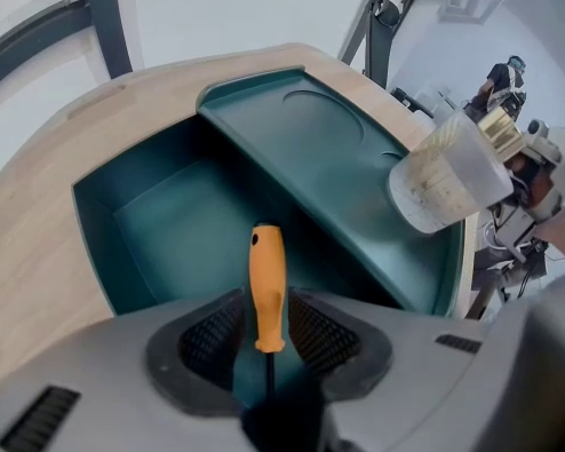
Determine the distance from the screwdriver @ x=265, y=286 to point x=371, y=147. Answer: 13.4cm
